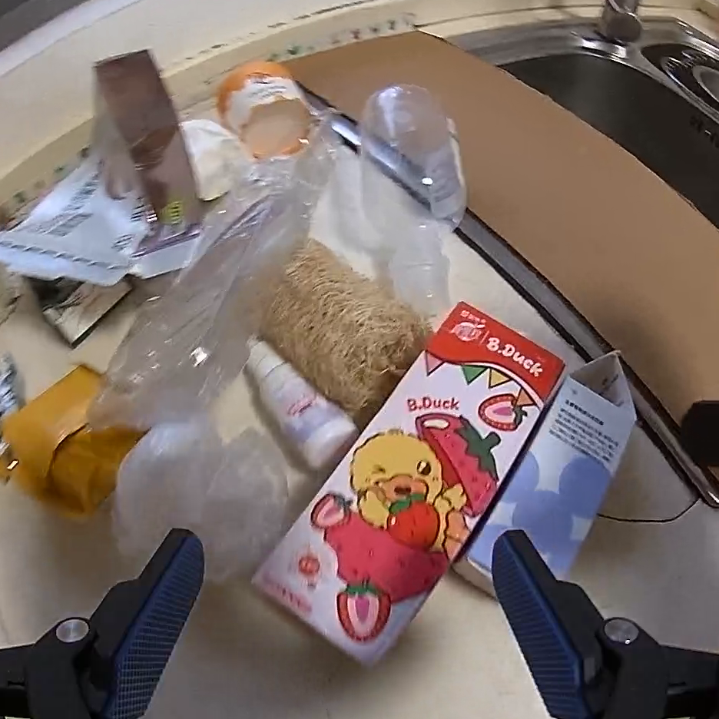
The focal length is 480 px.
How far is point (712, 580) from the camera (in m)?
0.163
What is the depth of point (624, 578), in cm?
17.1
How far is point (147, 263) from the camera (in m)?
0.226
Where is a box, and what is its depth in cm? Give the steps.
Pixel: (474, 392)
Edge pixels: (358, 436), (476, 524)
Apparent size = sqrt((476 - 358)^2 + (524 - 436)^2) = 147 px
Physical size ≈ 5.4 cm
Distance from the camera = focal length * physical size / apparent size = 480 * 5.4 / 147 = 17.6 cm
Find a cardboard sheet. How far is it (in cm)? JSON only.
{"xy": [661, 284], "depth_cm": 21.9}
